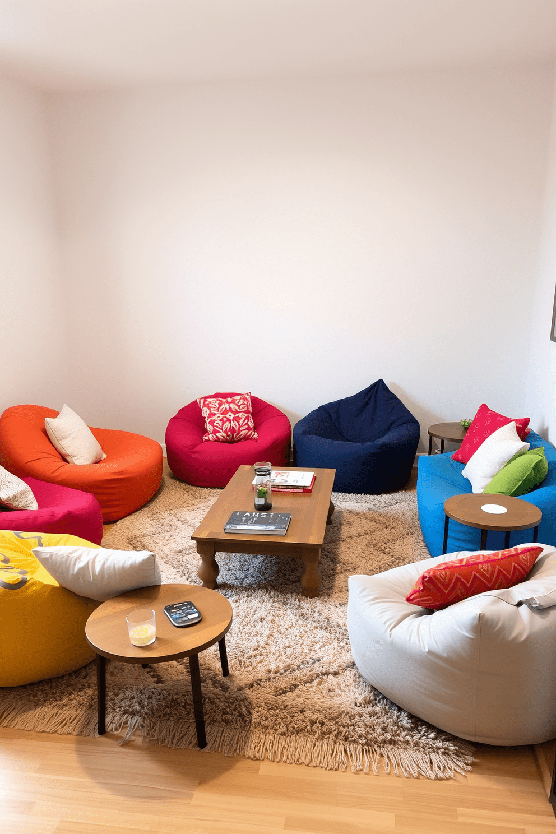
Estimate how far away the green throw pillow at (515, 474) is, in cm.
314.8
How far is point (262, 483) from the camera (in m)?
3.24
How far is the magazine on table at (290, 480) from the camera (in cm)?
362.1
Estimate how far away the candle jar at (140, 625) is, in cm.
195.6
